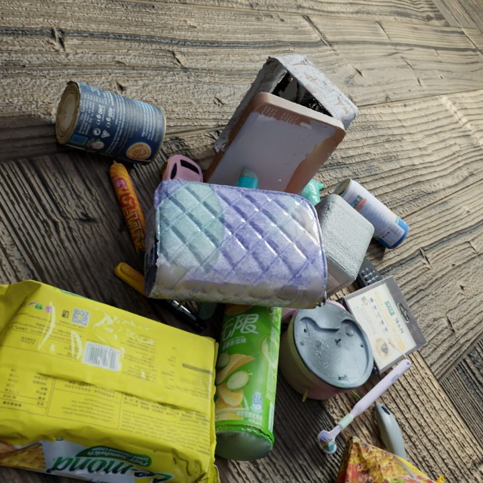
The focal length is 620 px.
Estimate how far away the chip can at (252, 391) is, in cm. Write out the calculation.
Opposite edges: (250, 306), (241, 460)
Real size parallel to the image plane ≈ 17.1 cm
Size in the image = √((250 - 241)² + (460 - 306)²) = 154 px
Distance from the camera = focal length × real size / size in the image = 620 × 17.1 / 154 = 68.8 cm
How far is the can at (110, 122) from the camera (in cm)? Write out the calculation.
Opposite edges: (57, 110), (164, 137)
Real size parallel to the image plane ≈ 13.1 cm
Size in the image = √((164 - 57)² + (137 - 110)²) = 110 px
Distance from the camera = focal length × real size / size in the image = 620 × 13.1 / 110 = 73.8 cm
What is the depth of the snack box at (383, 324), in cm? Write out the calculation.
Opposite edges: (367, 285), (404, 358)
Real size parallel to the image plane ≈ 11.5 cm
Size in the image = √((404 - 367)² + (358 - 285)²) = 82 px
Distance from the camera = focal length × real size / size in the image = 620 × 11.5 / 82 = 87.0 cm
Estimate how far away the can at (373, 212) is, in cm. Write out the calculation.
Opposite edges: (338, 185), (403, 240)
Real size parallel to the image plane ≈ 14.2 cm
Size in the image = √((403 - 338)² + (240 - 185)²) = 85 px
Distance from the camera = focal length × real size / size in the image = 620 × 14.2 / 85 = 103.6 cm
